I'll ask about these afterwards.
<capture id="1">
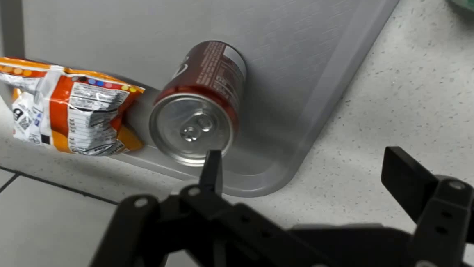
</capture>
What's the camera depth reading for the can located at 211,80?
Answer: 190 mm.
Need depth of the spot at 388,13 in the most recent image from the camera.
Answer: 220 mm.
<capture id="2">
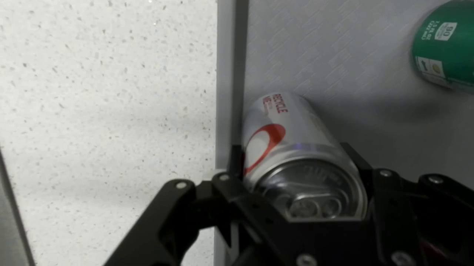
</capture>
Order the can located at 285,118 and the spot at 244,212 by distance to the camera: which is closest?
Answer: The spot at 244,212.
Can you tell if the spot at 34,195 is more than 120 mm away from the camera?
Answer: Yes.
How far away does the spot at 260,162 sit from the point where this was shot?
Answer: 130 mm.
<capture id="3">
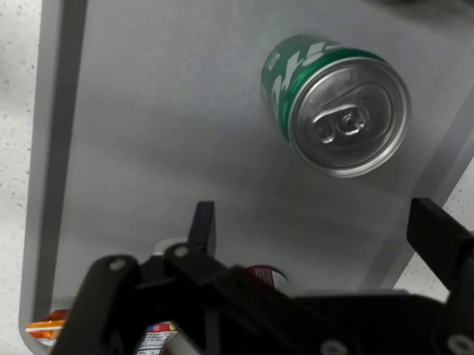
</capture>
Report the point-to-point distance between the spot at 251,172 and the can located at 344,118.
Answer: 131 mm.
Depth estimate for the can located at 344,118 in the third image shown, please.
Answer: 155 mm.
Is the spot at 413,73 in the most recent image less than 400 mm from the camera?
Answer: Yes.
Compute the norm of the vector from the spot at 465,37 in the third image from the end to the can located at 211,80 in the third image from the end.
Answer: 216 mm.
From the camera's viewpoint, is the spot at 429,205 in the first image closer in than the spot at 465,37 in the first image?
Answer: Yes.
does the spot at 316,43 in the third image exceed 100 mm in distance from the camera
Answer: Yes.
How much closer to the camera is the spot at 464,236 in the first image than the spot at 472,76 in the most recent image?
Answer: 174 mm.
